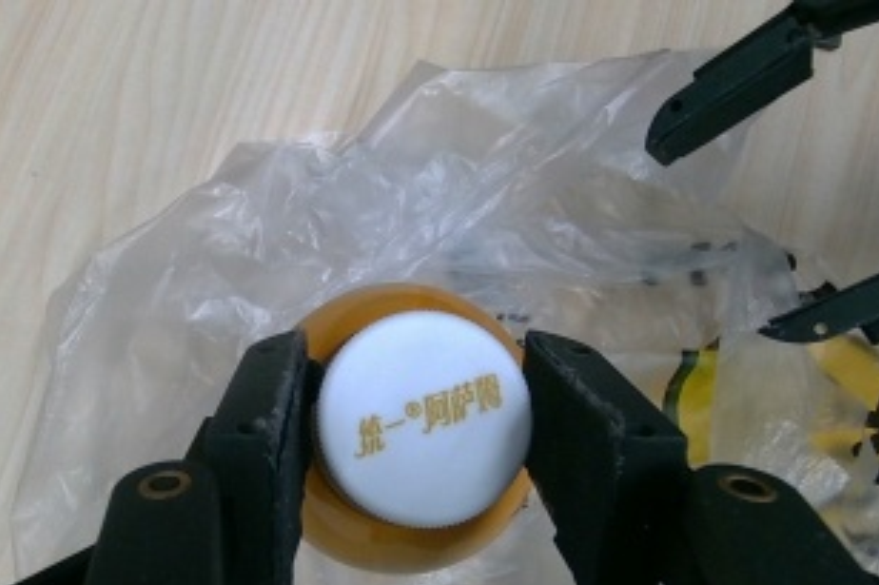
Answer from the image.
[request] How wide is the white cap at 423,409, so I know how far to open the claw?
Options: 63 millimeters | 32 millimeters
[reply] 32 millimeters
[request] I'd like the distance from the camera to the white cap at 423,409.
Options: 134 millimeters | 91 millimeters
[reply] 91 millimeters
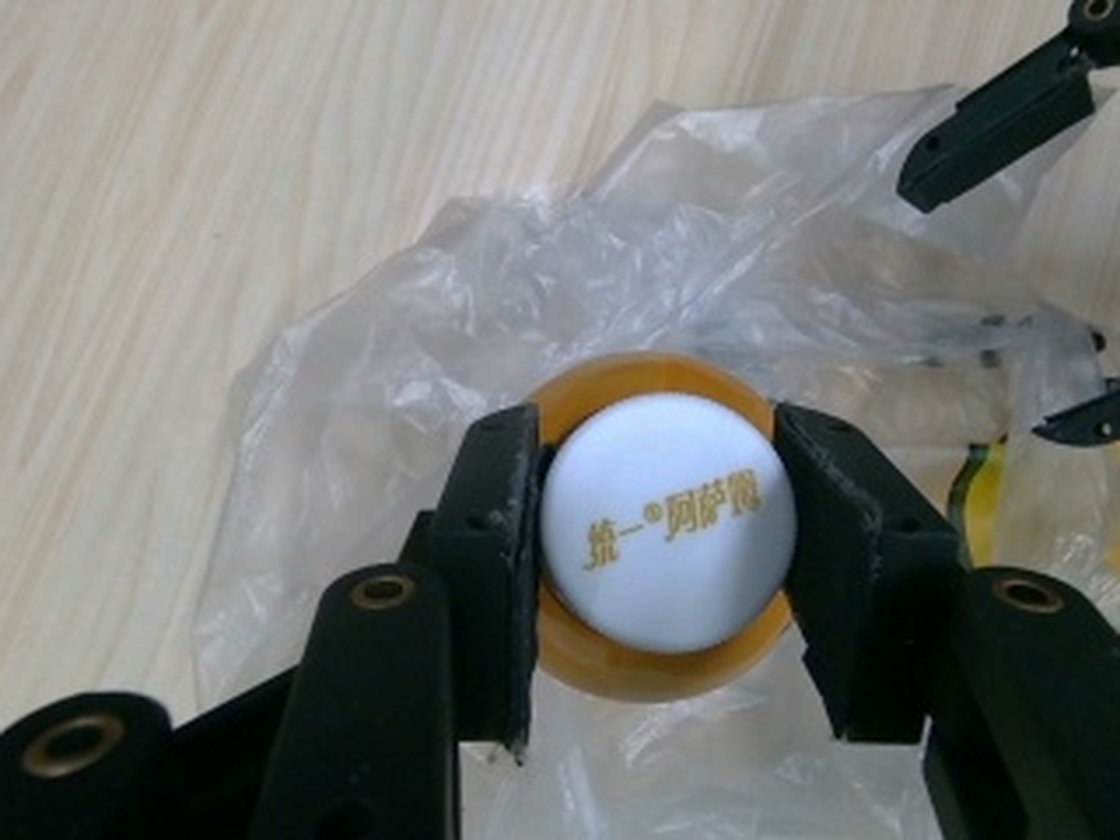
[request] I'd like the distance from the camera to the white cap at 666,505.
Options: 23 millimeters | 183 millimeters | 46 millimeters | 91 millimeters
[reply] 91 millimeters
